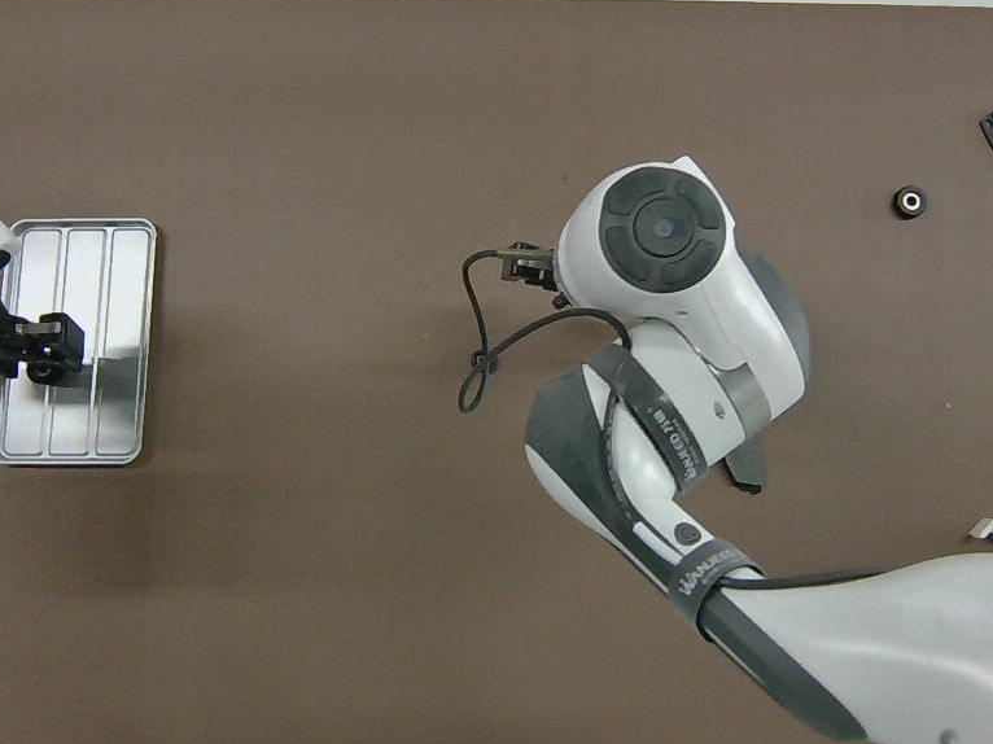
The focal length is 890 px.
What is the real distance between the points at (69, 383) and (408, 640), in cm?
41.2
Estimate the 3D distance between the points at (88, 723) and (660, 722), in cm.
52.8
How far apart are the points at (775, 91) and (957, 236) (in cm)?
23.6
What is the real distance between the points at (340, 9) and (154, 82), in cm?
20.5
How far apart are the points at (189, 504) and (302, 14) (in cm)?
51.0
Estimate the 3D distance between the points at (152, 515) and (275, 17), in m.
0.518
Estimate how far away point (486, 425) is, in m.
0.866
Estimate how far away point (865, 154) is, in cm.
91.1
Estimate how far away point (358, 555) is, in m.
0.850
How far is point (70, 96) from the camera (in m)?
0.916
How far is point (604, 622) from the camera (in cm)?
84.8
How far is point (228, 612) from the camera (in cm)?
84.6
